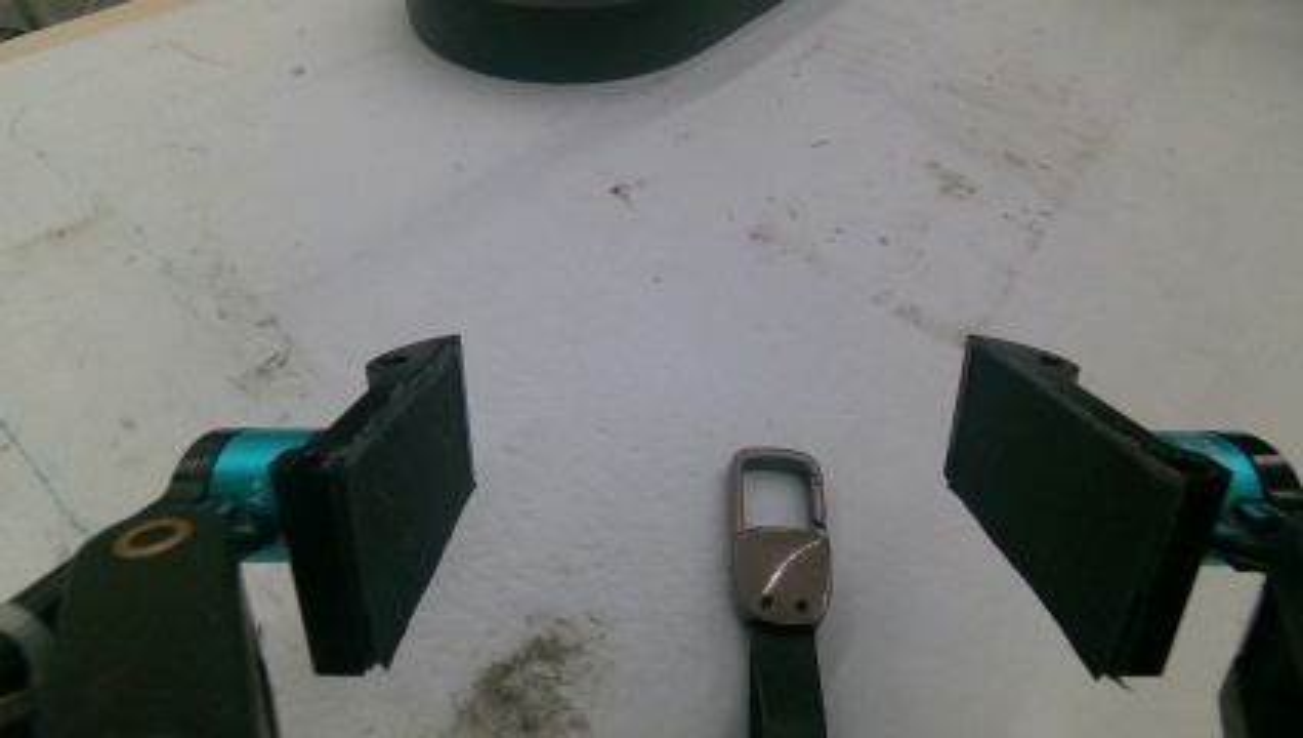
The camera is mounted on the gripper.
Q: Find the true width of the small metal clip. A rough figure will do. Say it as you would aloud.
A: Two centimetres
